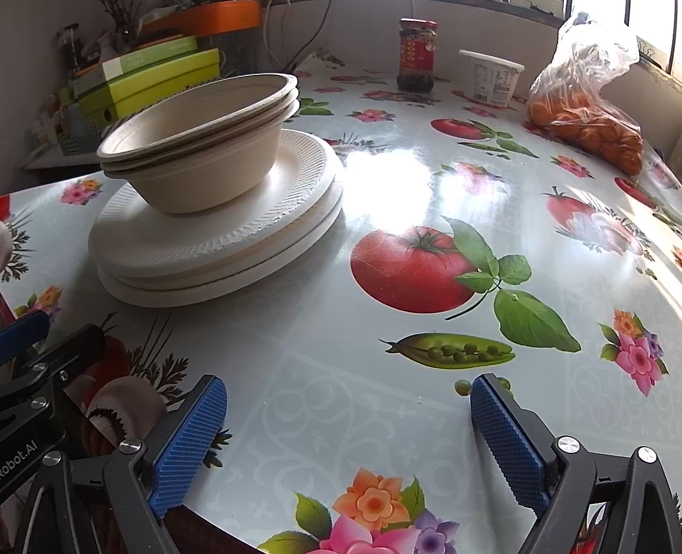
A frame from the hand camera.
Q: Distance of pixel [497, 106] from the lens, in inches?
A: roughly 17.4 in
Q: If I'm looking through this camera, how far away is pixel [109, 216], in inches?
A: roughly 7.0 in
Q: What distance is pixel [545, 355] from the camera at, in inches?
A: roughly 4.8 in
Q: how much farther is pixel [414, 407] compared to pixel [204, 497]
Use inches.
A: roughly 1.1 in
